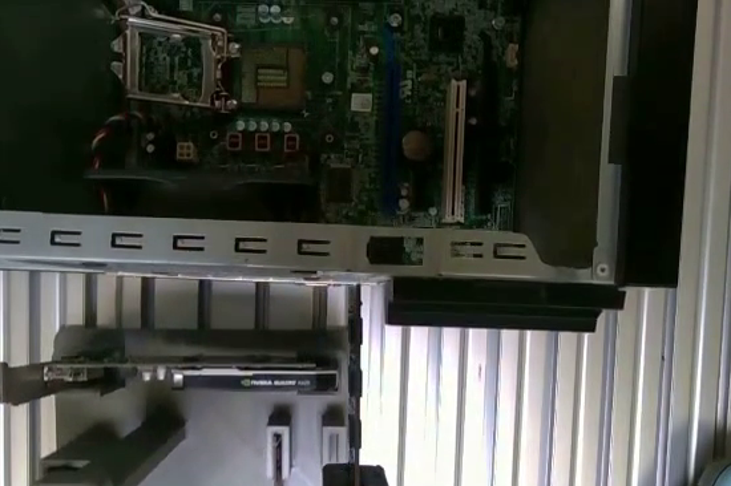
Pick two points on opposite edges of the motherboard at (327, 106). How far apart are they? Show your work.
Actual size ≈ 24.8 cm
Opposite edges: (126, 100), (517, 112)
Apparent size = √((517 - 126)² + (112 - 100)²) = 391 px
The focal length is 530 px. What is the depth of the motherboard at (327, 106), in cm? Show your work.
Distance from the camera = focal length × actual size / apparent size = 530 × 24.8 / 391 = 33.6 cm
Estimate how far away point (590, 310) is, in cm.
21.2
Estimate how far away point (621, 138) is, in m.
0.19
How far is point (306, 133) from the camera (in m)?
0.34
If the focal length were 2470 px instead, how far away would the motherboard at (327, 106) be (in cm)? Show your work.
Distance from the camera = focal length × actual size / apparent size = 2470 × 24.8 / 391 = 156.7 cm
